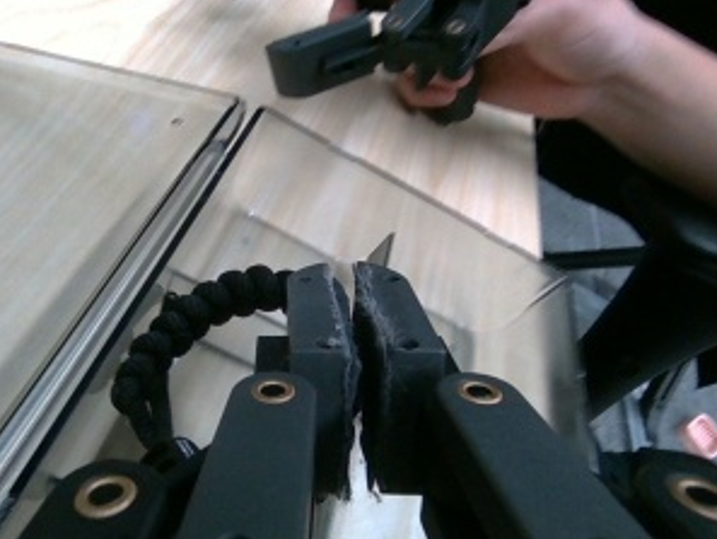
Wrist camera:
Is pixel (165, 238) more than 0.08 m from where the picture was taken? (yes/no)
Yes
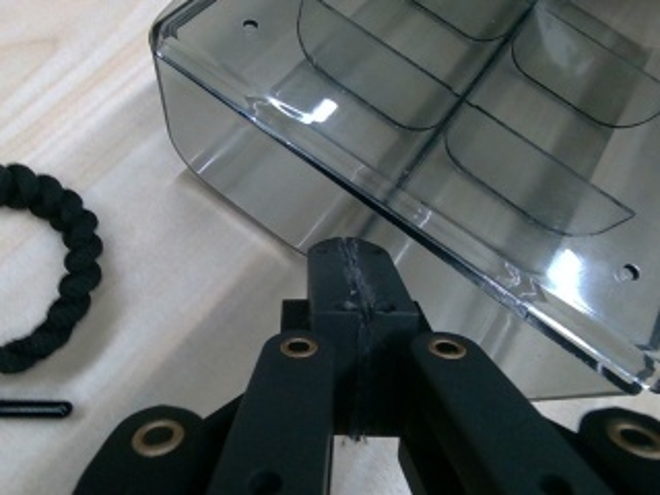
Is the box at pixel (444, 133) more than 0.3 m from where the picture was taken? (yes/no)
No
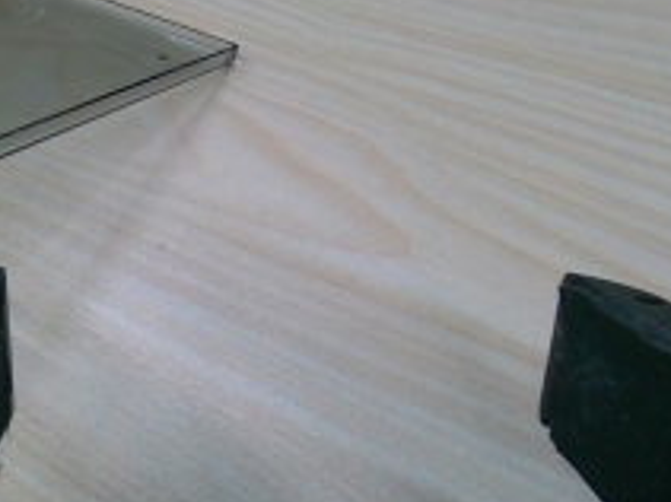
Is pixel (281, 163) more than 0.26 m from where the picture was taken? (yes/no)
No
